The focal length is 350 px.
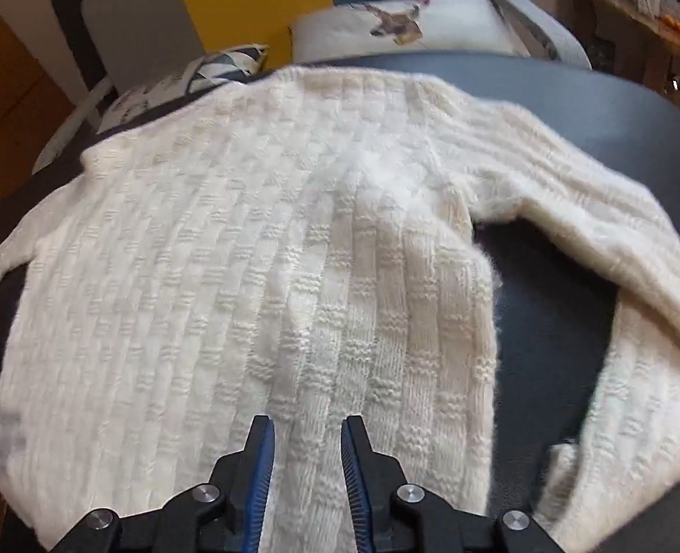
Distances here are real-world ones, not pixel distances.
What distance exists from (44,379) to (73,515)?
126 millimetres

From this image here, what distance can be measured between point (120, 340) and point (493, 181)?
0.29 metres

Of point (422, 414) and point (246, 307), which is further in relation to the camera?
point (246, 307)

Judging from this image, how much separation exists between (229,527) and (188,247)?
0.23 metres

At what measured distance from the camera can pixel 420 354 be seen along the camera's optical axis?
168 mm

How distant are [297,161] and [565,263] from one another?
21.6cm

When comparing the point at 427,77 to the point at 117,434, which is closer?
the point at 117,434

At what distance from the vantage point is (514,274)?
0.654 feet

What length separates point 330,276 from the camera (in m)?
0.21

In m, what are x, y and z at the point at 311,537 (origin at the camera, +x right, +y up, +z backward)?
(-0.011, -0.121, -0.132)

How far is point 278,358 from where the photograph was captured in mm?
188

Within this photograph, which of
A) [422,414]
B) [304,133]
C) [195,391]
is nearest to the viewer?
[422,414]

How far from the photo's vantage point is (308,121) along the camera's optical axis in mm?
312

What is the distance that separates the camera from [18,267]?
0.36 meters

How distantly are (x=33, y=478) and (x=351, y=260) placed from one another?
0.989 feet

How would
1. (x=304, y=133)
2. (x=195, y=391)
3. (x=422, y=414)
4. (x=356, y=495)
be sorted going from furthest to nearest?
(x=304, y=133), (x=195, y=391), (x=422, y=414), (x=356, y=495)

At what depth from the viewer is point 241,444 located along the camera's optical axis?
0.542ft

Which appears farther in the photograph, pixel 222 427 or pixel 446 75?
pixel 446 75

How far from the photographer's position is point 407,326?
17.7 cm

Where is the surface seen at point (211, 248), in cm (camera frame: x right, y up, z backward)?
(-9.4, 2.3, -24.9)

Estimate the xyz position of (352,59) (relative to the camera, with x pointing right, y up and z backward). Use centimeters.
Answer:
(2.3, 28.5, -39.8)

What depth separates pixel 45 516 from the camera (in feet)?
0.49

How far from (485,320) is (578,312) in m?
0.08
